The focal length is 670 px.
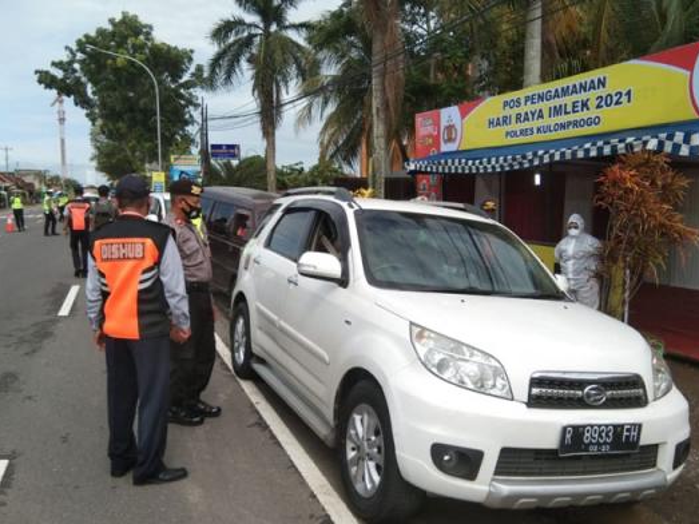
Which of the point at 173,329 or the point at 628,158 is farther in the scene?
the point at 628,158

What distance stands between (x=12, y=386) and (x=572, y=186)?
7.64m

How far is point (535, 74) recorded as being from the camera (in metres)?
13.5

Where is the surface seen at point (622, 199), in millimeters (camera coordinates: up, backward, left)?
(631, -6841, -2767)

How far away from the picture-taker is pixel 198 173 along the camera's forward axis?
34.7 m

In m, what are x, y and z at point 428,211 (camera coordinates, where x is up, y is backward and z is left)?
(0.37, -4.92, -0.58)

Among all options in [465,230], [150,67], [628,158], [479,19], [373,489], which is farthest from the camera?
[150,67]

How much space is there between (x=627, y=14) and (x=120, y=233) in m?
17.5

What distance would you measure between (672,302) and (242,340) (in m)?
5.11

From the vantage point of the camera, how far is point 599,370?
3298 millimetres

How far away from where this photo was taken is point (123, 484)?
4.02 meters

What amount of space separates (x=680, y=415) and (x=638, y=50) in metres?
17.1

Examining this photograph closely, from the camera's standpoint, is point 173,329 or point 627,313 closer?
point 173,329

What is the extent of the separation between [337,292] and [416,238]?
73cm

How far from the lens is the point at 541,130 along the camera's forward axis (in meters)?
9.76

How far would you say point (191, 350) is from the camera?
5.07 m

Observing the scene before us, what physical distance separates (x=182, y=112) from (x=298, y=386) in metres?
45.7

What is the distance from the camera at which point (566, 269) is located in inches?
300

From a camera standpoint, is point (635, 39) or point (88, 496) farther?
point (635, 39)

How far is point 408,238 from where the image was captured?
4.54m

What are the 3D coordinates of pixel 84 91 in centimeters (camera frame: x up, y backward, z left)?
(1202, -4671, 1867)

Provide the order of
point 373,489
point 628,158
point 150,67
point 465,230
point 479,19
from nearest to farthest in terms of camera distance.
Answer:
point 373,489, point 465,230, point 628,158, point 479,19, point 150,67

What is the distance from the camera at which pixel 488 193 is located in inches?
468
